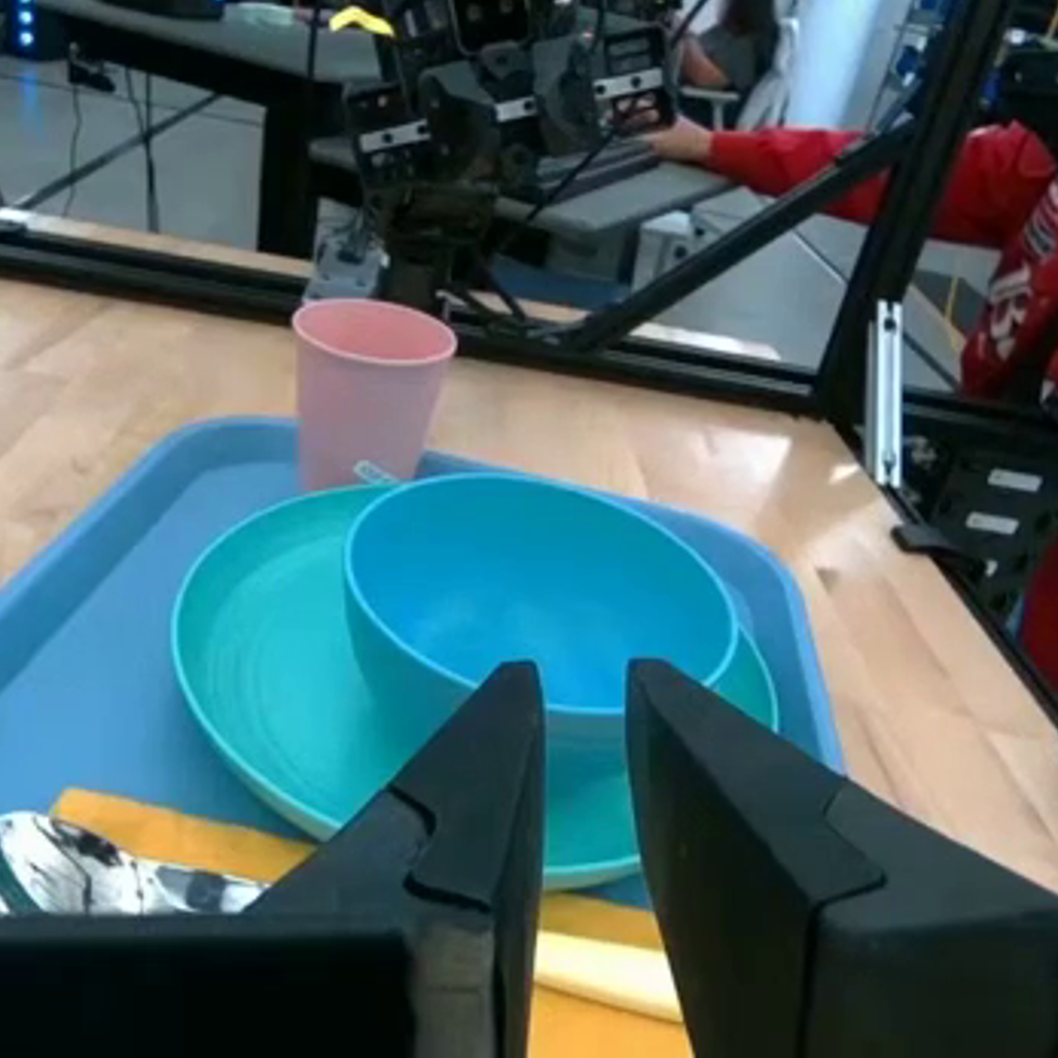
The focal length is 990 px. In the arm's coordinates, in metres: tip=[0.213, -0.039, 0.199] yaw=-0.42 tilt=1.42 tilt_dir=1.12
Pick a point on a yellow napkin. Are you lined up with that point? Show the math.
Yellow napkin: at (214, 849)
Spot straight below the gripper: below the picture
Offset right in the picture ≈ -0.061 m
Offset up in the picture ≈ 0.156 m
Picture right, in the arm's axes = (cos(yaw), sin(yaw)) = (cos(-0.42), sin(-0.42)) = (0.913, -0.408)
Picture up, in the arm's axes = (-sin(yaw), cos(yaw)) = (0.408, 0.913)
Move = offset right × picture right + offset up × picture up = -0.061 × (0.913, -0.408) + 0.156 × (0.408, 0.913) = (0.008, 0.167) m
Target = tip + move = (0.213, -0.039) + (0.008, 0.167) = (0.221, 0.128) m
Length of the move = √(0.008² + 0.167²) = 0.167 m
Lined up (within 0.02 m)? 0.167 ≥ 0.02, so no
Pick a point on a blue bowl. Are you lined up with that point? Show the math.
Blue bowl: at (507, 568)
Spot straight below the gripper: below the picture
Offset right in the picture ≈ 0.033 m
Offset up in the picture ≈ 0.294 m
Picture right, in the arm's axes = (cos(yaw), sin(yaw)) = (cos(-0.42), sin(-0.42)) = (0.913, -0.408)
Picture up, in the arm's axes = (-sin(yaw), cos(yaw)) = (0.408, 0.913)
Move = offset right × picture right + offset up × picture up = 0.033 × (0.913, -0.408) + 0.294 × (0.408, 0.913) = (0.150, 0.255) m
Target = tip + move = (0.213, -0.039) + (0.150, 0.255) = (0.363, 0.216) m
Length of the move = √(0.150² + 0.255²) = 0.296 m
Lined up (within 0.02 m)? 0.296 ≥ 0.02, so no
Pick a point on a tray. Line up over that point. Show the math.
Tray: at (38, 708)
Spot straight below the gripper: below the picture
Offset right in the picture ≈ -0.146 m
Offset up in the picture ≈ 0.219 m
Picture right, in the arm's axes = (cos(yaw), sin(yaw)) = (cos(-0.42), sin(-0.42)) = (0.913, -0.408)
Picture up, in the arm's axes = (-sin(yaw), cos(yaw)) = (0.408, 0.913)
Move = offset right × picture right + offset up × picture up = -0.146 × (0.913, -0.408) + 0.219 × (0.408, 0.913) = (-0.044, 0.260) m
Target = tip + move = (0.213, -0.039) + (-0.044, 0.260) = (0.169, 0.221) m
Length of the move = √((-0.044)² + 0.260²) = 0.264 m
Lined up before the move (within 0.02 m)? 0.264 ≥ 0.02, so no
